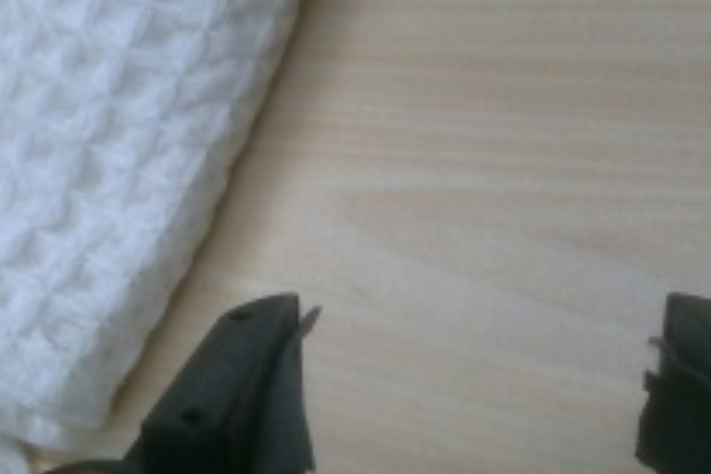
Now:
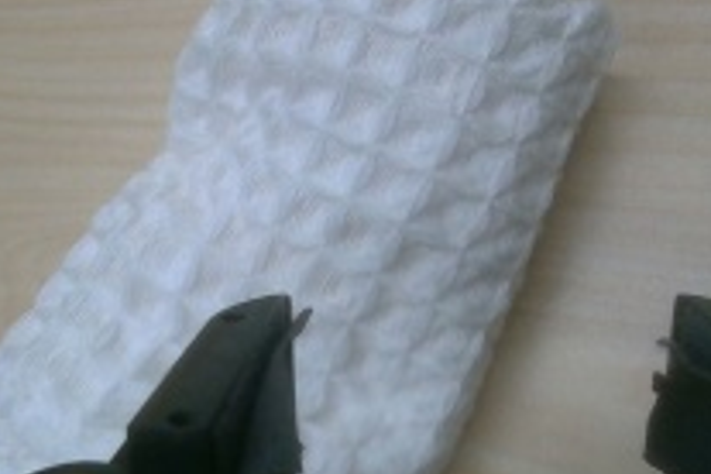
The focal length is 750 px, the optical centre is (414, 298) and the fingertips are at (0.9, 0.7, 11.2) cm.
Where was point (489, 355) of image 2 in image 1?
[221, 177]
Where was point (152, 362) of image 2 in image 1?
out of view
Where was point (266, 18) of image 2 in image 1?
out of view
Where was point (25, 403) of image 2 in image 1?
out of view
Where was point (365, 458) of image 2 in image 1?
[93, 259]
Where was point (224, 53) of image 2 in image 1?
out of view
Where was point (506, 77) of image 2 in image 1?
out of view
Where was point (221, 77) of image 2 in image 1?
out of view
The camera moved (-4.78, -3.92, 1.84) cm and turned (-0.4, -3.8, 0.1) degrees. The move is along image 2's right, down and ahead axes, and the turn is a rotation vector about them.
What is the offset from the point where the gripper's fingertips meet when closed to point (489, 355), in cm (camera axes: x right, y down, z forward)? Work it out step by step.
Same point in image 1: (221, 177)
Lens distortion: small
With the camera's turn undone = (221, 177) rotated by (0.4, 3.8, -0.1) degrees = (273, 174)
Disparity in x = 273 - 489 = -216 px
Pixels from centre = 273 - 414 = -141 px
Depth = (focal length * move right - pixels from centre * move ahead) / disparity = (750 * (-4.78) - (-141) * 1.84) / (-216) = (-3585 - (-259.44)) / (-216) = -3325.56 / (-216) = 15.4 cm
Right of the camera = (x - centre x) * depth / focal length = (489 - 414) * 15.4 / 750 = 1.5 cm
Down from the camera = (y - centre y) * depth / focal length = (355 - 298) * 15.4 / 750 = 1.2 cm
Offset = (right, down, depth) - fingertips = (1.5, 1.2, 15.4) - (0.9, 0.7, 11.2) = (0.6, 0.5, 4.2) cm
If I closed now, would that point be between the fingertips? no
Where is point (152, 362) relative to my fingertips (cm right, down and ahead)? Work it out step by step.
Same point in image 1: out of view, so can't triangulate
Estimated depth: about 15.5 cm
Right of the camera = (x - centre x) * depth / focal length = (152 - 414) * 15.5 / 750 = -5.4 cm
Down from the camera = (y - centre y) * depth / focal length = (362 - 298) * 15.5 / 750 = 1.3 cm
Offset = (right, down, depth) - fingertips = (-5.4, 1.3, 15.5) - (0.9, 0.7, 11.2) = (-6.3, 0.6, 4.3) cm
If I closed now, would that point be between the fingertips? no
